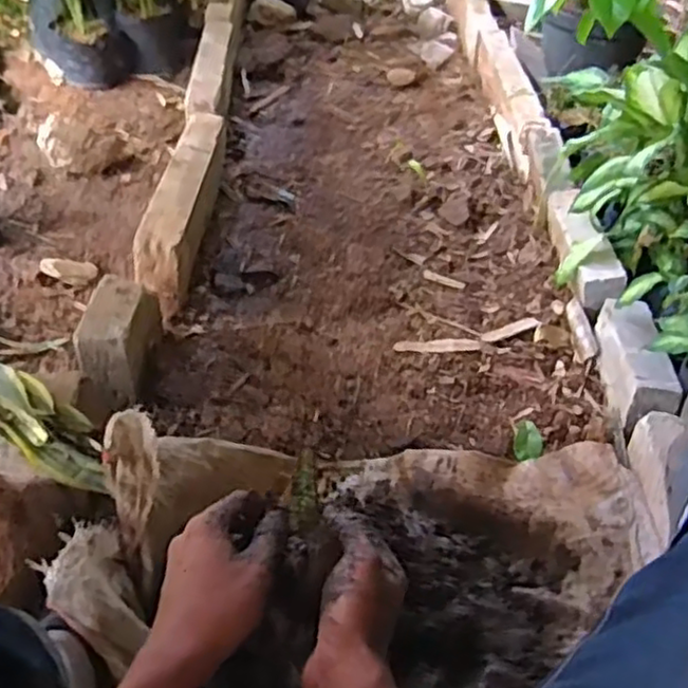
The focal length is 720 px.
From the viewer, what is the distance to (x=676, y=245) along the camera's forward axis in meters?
1.215

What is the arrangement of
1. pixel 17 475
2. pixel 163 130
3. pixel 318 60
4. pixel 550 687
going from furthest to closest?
pixel 318 60
pixel 163 130
pixel 17 475
pixel 550 687

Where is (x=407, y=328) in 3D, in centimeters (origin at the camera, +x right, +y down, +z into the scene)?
(13.0, -2.7, 142.1)

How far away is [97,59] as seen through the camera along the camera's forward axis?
2.239 meters

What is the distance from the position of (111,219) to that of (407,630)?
1191 millimetres

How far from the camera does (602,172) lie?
117.3 cm

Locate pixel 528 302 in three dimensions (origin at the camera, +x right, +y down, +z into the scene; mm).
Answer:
(380, -81, 1445)

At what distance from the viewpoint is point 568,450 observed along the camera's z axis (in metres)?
1.091

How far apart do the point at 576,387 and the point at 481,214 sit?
0.652 m

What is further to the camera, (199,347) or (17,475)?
(199,347)

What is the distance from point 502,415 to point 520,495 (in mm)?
206

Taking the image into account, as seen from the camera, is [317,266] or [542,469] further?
[317,266]

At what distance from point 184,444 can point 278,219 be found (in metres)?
0.824

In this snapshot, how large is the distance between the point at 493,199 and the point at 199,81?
777 mm

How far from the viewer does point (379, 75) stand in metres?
2.360

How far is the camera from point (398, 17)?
268.7 cm

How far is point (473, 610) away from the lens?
0.899 metres

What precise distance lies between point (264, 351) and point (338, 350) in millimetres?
135

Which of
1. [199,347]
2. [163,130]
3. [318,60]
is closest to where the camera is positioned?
[199,347]

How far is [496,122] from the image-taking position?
2045mm

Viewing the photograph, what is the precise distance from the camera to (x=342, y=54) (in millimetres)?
2467

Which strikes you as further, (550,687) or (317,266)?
(317,266)

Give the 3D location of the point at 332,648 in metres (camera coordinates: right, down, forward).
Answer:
(-0.006, 0.196, 0.450)
